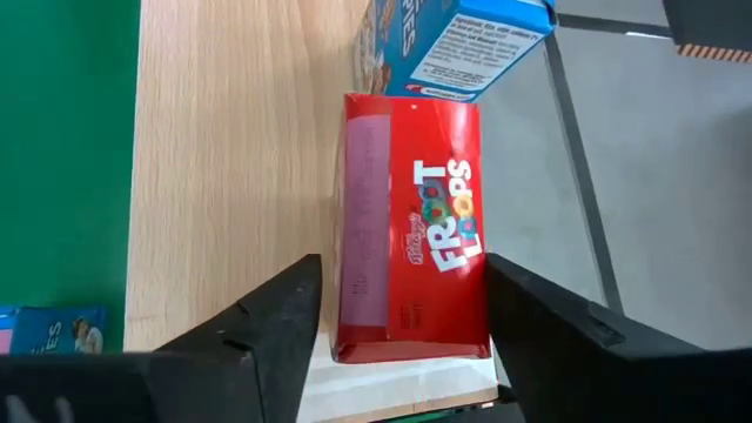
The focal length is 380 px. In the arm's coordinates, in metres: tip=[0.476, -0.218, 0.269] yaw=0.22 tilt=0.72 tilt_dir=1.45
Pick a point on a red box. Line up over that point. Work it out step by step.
Red box: pixel (408, 199)
Spot straight below the gripper: (409, 276)
Gap right in the picture ~ -0.005 m
Gap up in the picture ~ 0.018 m
Picture right, in the arm's axes = (cos(yaw), sin(yaw)) = (cos(0.22), sin(0.22)) = (0.976, 0.218)
Picture up, in the arm's axes = (-sin(yaw), cos(yaw)) = (-0.218, 0.976)
Move = gap right * picture right + gap up * picture up = -0.005 * (0.976, 0.218) + 0.018 * (-0.218, 0.976) = (-0.009, 0.016) m
New position = tip + move = (0.476, -0.218) + (-0.009, 0.016) = (0.467, -0.202) m
Length of the move = sqrt((-0.009)**2 + 0.016**2) = 0.018 m
Lined up before moving (within 0.02 m)? 0.018 < 0.02, so yes
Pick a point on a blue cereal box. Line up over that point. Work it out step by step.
Blue cereal box: pixel (437, 46)
Spot straight below the gripper: (409, 276)
Gap right in the picture ~ 0.015 m
Gap up in the picture ~ 0.086 m
Picture right, in the arm's axes = (cos(yaw), sin(yaw)) = (cos(0.22), sin(0.22)) = (0.976, 0.218)
Picture up, in the arm's axes = (-sin(yaw), cos(yaw)) = (-0.218, 0.976)
Move = gap right * picture right + gap up * picture up = 0.015 * (0.976, 0.218) + 0.086 * (-0.218, 0.976) = (-0.004, 0.087) m
New position = tip + move = (0.476, -0.218) + (-0.004, 0.087) = (0.472, -0.131) m
Length of the move = sqrt((-0.004)**2 + 0.087**2) = 0.087 m
Lined up before moving (within 0.02 m)? 0.087 >= 0.02, so no
